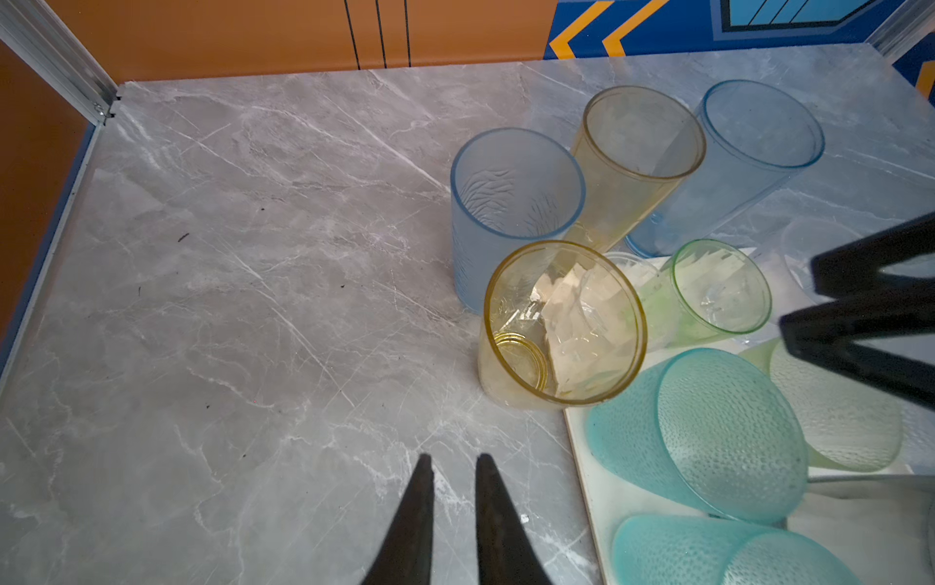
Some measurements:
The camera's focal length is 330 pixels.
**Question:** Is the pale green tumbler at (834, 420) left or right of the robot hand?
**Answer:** For the pale green tumbler at (834, 420), it's right.

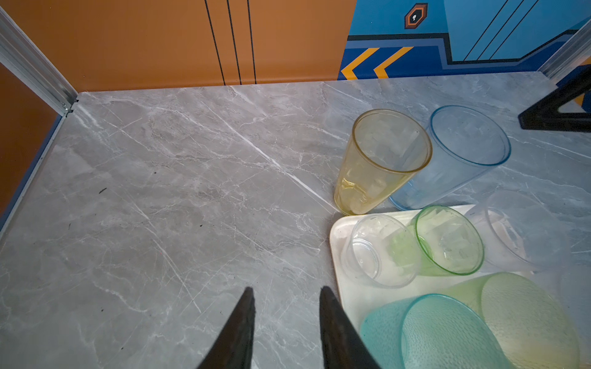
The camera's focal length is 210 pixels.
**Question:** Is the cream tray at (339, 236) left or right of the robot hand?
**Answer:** For the cream tray at (339, 236), it's right.

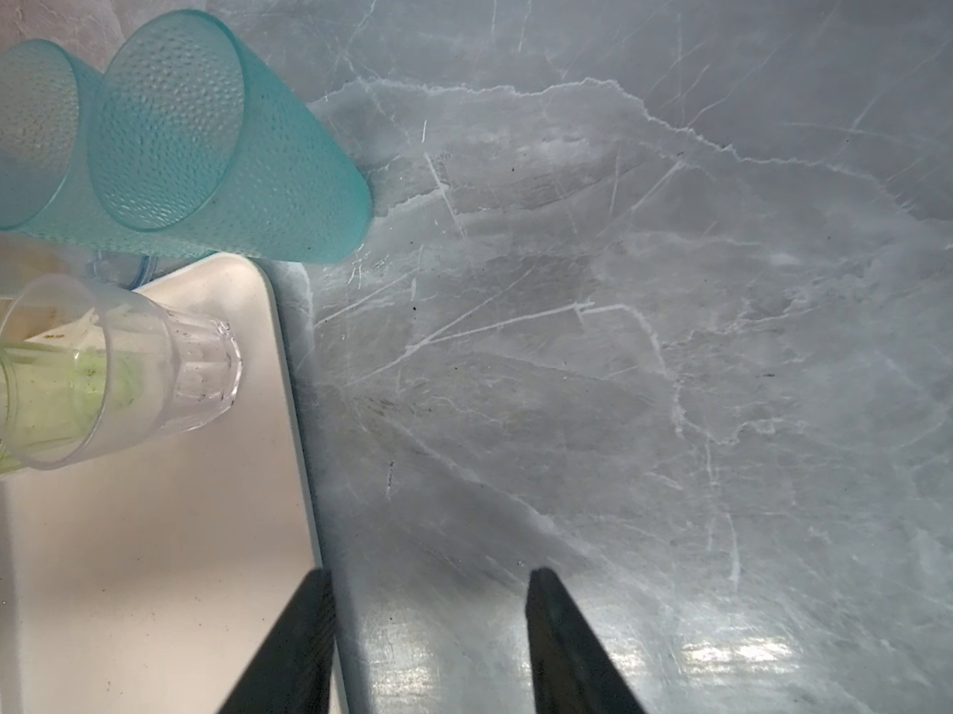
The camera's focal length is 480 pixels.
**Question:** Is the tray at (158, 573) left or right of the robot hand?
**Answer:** For the tray at (158, 573), it's left.

